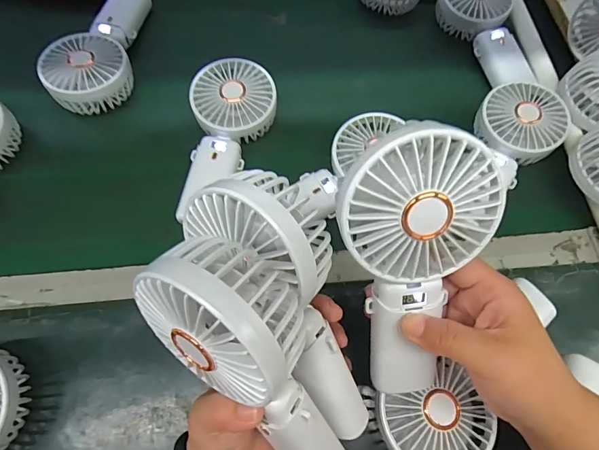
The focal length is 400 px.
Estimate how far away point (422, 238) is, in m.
0.224
